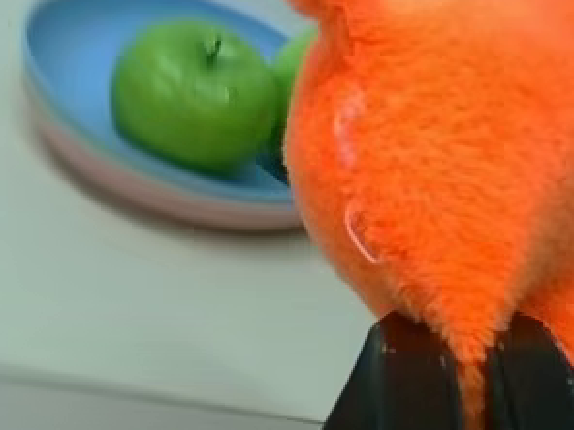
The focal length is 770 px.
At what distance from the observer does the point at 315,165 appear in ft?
0.318

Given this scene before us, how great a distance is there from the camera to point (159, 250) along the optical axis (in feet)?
1.151

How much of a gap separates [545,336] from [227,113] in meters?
0.286

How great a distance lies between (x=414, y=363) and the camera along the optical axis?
0.256 feet

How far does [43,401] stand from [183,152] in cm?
13.4

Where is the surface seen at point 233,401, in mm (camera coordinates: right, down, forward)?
(-20, 72, 294)

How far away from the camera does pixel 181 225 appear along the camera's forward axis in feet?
1.214

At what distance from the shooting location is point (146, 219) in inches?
14.40

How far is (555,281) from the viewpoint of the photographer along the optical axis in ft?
0.319

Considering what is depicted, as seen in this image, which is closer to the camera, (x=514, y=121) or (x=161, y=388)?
(x=514, y=121)

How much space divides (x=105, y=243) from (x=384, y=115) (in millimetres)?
266

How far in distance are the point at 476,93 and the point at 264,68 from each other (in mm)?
289

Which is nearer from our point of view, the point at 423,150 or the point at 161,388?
the point at 423,150

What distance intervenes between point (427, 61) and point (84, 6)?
37.2 cm

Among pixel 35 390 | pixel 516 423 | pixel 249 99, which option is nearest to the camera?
pixel 516 423

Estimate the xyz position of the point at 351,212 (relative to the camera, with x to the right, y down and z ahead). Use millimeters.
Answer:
(8, 0, 92)

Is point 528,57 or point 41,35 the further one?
point 41,35

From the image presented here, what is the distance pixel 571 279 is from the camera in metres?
0.100

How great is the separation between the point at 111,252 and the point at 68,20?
5.84 inches

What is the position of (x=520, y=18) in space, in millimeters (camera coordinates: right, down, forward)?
(31, -26, 101)

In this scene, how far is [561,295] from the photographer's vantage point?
0.324 ft

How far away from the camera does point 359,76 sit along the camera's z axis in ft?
0.318

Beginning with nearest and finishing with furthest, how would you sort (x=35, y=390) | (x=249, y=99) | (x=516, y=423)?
1. (x=516, y=423)
2. (x=35, y=390)
3. (x=249, y=99)
